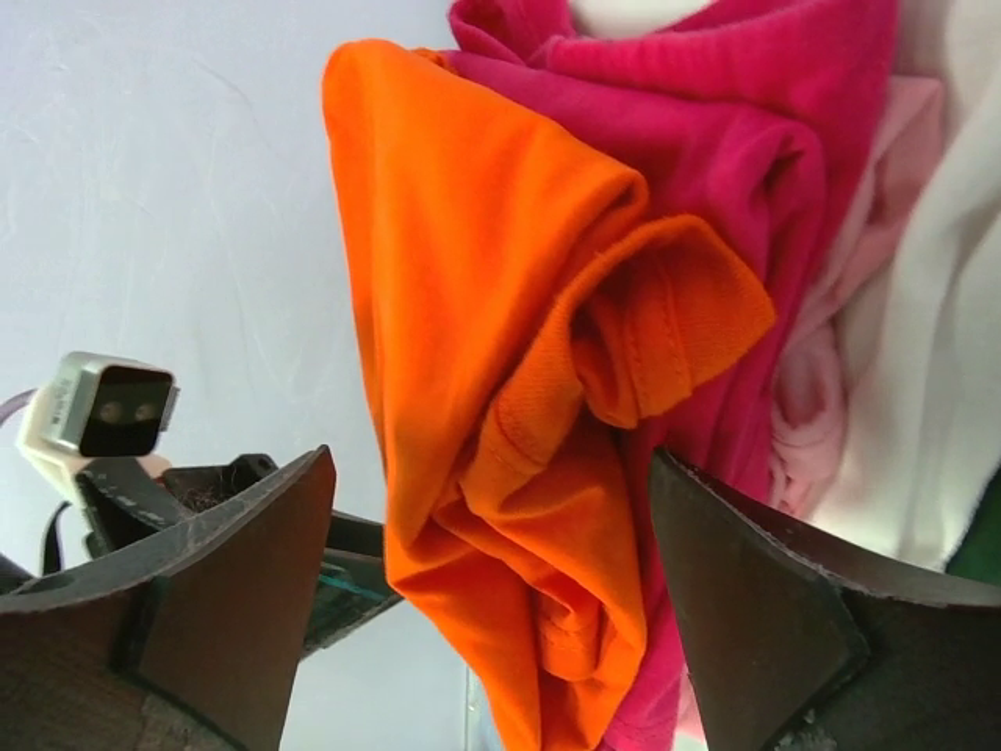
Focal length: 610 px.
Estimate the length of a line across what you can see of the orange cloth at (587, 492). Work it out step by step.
True size ≈ 15.7 cm
Edge pixels: (534, 112), (617, 706)
Apparent size = √((617 − 534)² + (706 − 112)²) = 600 px
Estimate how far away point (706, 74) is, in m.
0.123
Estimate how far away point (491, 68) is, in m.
0.209
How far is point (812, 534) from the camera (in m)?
0.091
